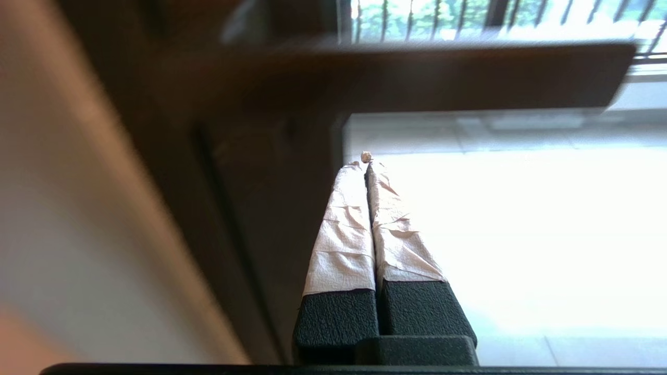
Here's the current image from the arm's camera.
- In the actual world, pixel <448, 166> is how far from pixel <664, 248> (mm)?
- Estimated: 885 mm.
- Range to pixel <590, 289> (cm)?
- Looks like 119.5 cm.
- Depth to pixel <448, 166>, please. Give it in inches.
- The depth is 66.6 in.
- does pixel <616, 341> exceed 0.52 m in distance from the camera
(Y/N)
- Y
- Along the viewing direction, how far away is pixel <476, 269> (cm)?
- Depth: 126.4 cm.
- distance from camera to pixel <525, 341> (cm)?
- Pixel <525, 341> sits about 107.1 cm away.
